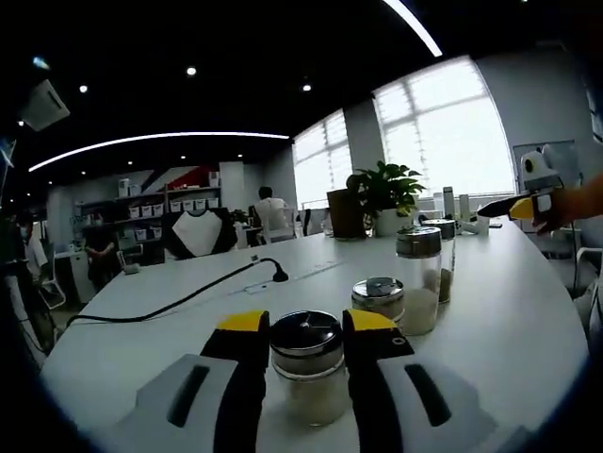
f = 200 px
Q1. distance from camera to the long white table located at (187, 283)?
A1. Around 0.452 meters.

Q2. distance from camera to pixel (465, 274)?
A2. Around 0.296 meters.

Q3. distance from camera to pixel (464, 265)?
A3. Around 0.341 meters.

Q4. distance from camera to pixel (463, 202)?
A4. Around 0.835 meters.

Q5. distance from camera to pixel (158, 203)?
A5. Around 3.852 meters.

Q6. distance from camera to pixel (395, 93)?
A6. Around 2.192 meters.

